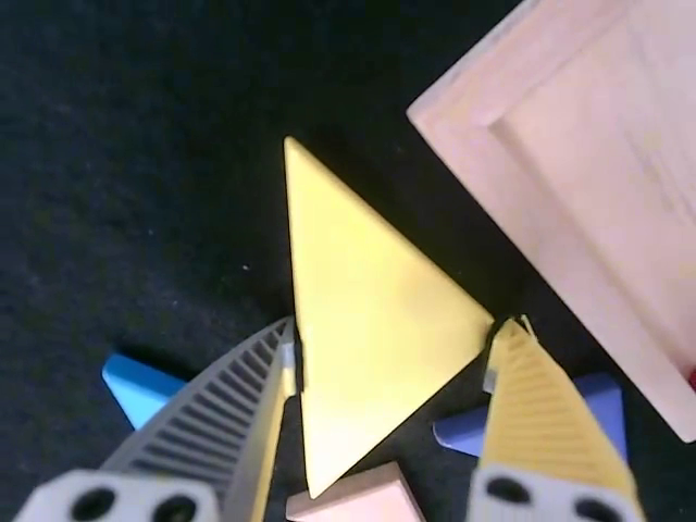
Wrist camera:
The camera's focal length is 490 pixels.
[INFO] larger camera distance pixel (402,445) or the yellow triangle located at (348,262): Pixel (402,445)
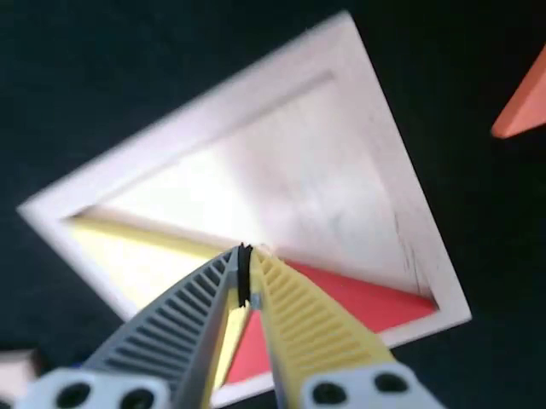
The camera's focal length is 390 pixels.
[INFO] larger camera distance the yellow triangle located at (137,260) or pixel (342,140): The yellow triangle located at (137,260)
